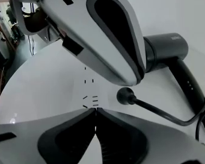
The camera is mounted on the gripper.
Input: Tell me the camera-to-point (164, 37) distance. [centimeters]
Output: 14.4 cm
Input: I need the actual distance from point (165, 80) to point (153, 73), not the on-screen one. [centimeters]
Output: 3.1 cm
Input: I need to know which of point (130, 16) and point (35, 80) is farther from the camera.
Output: point (35, 80)
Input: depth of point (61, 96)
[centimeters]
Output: 19.4 cm
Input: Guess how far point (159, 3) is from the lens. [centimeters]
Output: 22.2 cm
